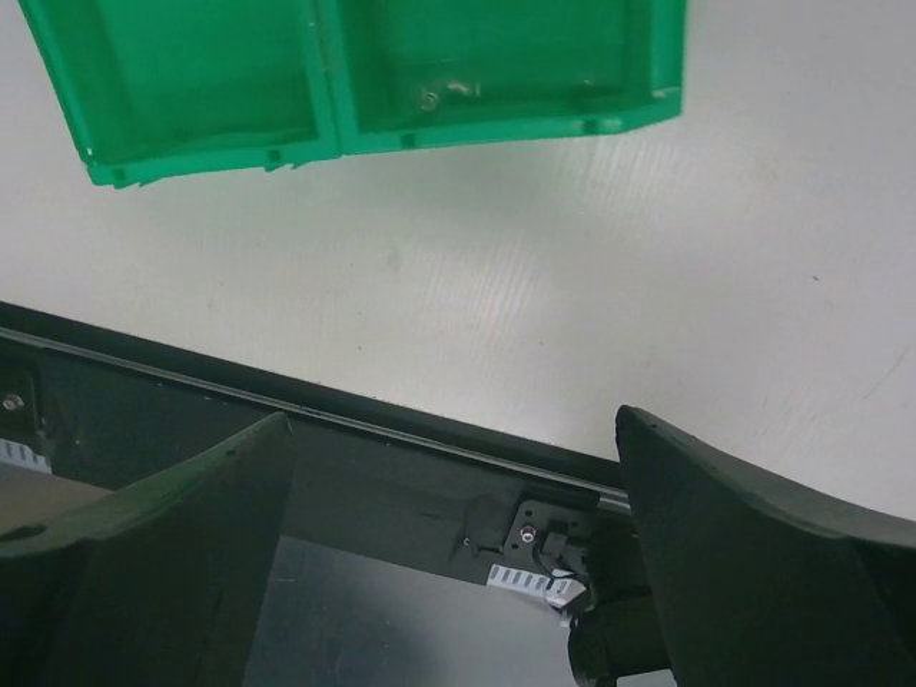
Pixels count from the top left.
To be level with the green tray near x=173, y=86, the gripper must still advance 27.5 cm.
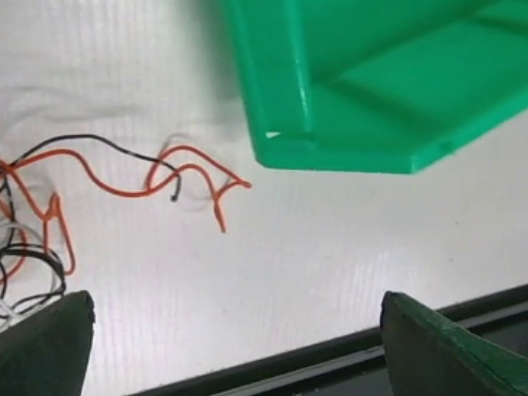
To be level with the green tray near x=406, y=12, the gripper must still advance 17.7 cm.
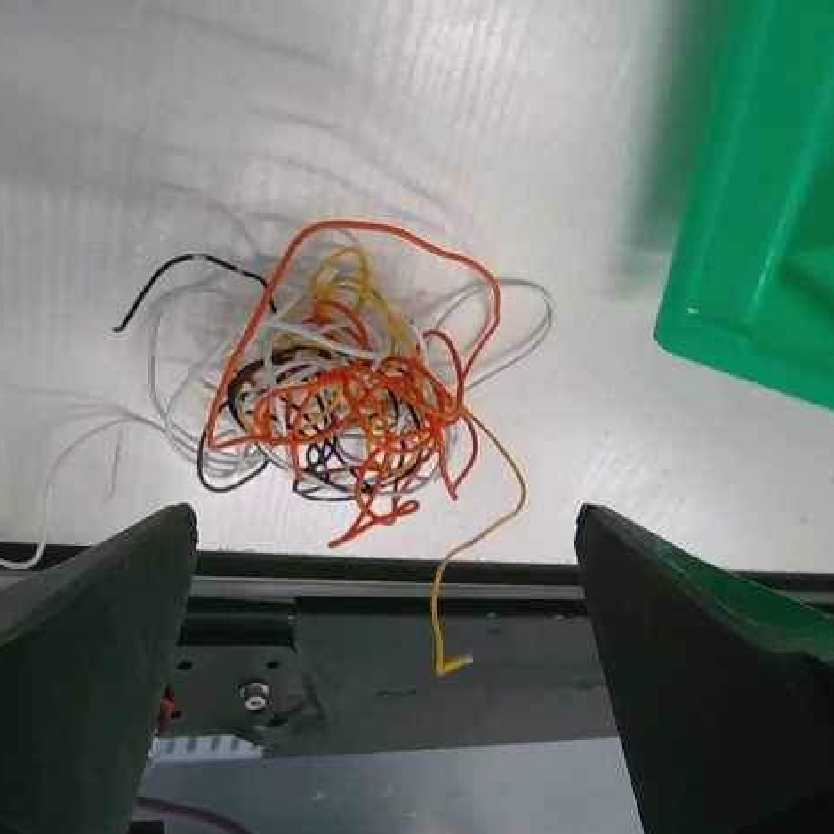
To be level with the green tray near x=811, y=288, the gripper must still advance 10.3 cm.
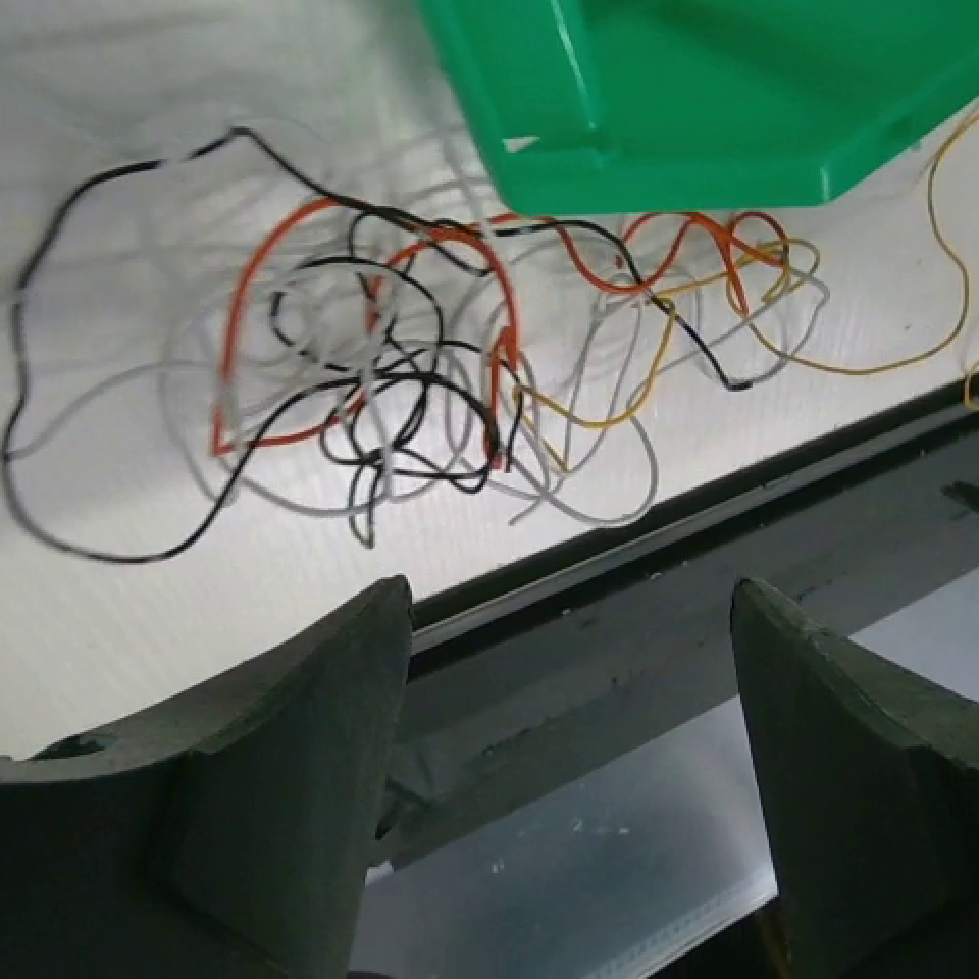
To be level with the green tray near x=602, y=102, the gripper must still advance 6.5 cm.
